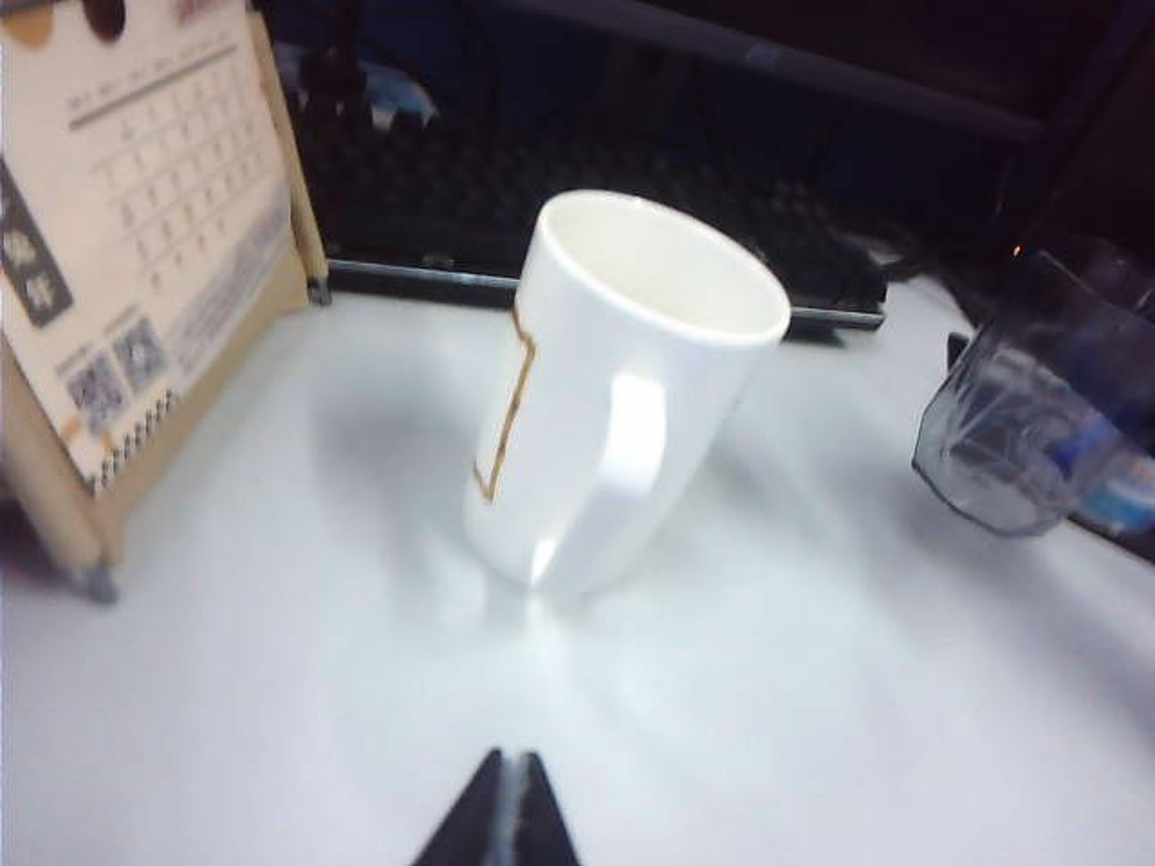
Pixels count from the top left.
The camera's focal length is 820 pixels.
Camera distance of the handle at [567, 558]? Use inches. 9.6 inches.
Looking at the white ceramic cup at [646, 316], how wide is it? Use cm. 6.9 centimetres.
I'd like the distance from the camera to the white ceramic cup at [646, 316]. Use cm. 21.8 centimetres.
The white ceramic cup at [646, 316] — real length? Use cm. 13.2 centimetres.
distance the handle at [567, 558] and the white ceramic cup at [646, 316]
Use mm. 77 millimetres.
